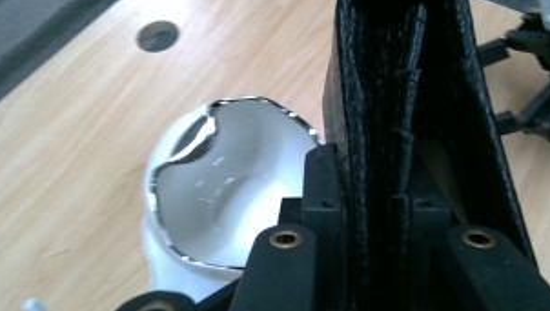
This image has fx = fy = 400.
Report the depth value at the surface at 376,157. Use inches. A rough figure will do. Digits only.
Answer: 3
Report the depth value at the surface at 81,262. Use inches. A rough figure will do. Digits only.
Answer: 14
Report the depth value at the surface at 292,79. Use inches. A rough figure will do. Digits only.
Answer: 17
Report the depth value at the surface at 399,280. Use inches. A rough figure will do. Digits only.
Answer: 3
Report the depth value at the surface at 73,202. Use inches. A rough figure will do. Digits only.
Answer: 15
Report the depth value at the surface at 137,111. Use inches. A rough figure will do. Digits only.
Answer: 17
